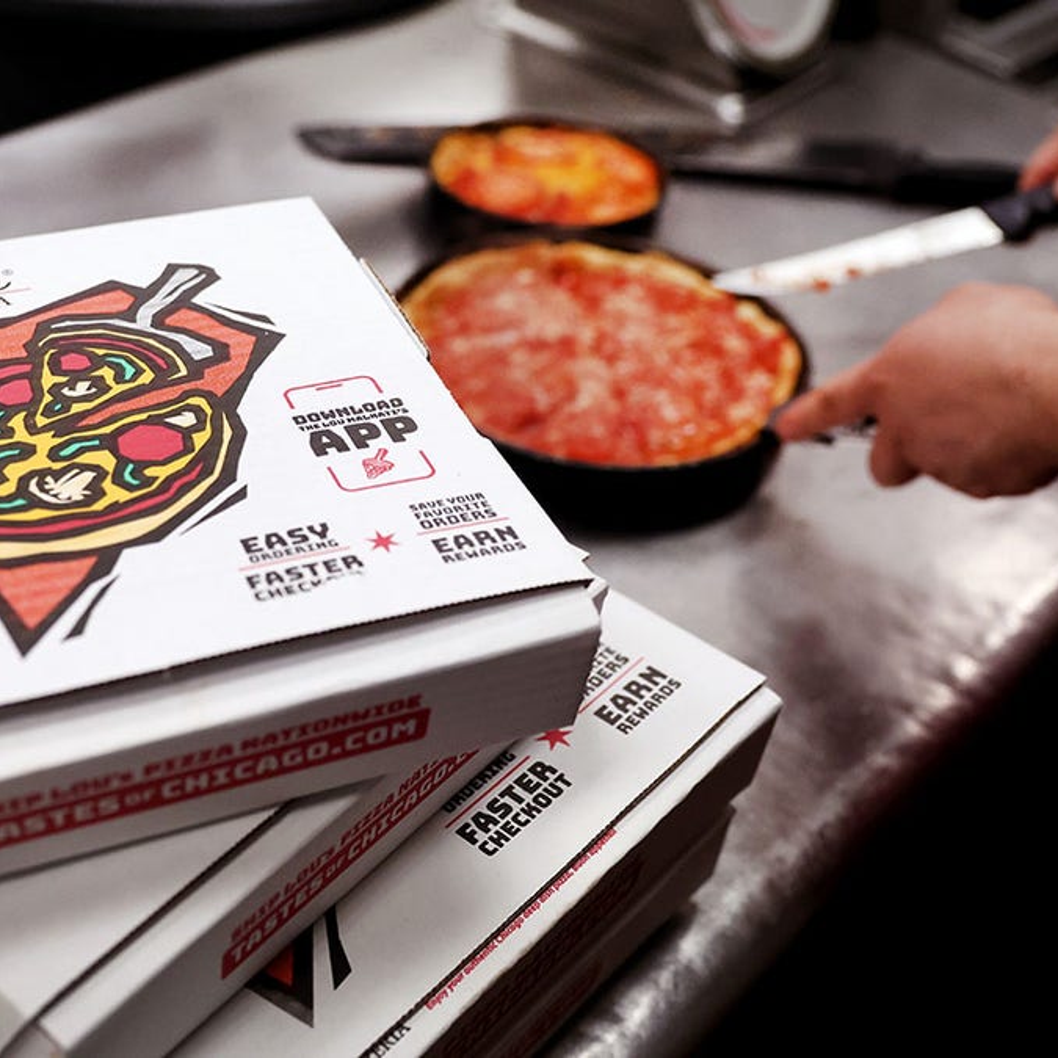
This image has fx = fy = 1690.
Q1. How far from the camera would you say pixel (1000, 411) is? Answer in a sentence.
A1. Seen from the camera, pixel (1000, 411) lies at a depth of 0.857 metres.

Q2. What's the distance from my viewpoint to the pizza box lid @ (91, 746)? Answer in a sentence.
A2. The camera is separated from the pizza box lid @ (91, 746) by 0.532 metres.

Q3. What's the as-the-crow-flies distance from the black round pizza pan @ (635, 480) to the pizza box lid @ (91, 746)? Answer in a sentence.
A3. Taking depth into account, the black round pizza pan @ (635, 480) and the pizza box lid @ (91, 746) are 0.477 metres apart.

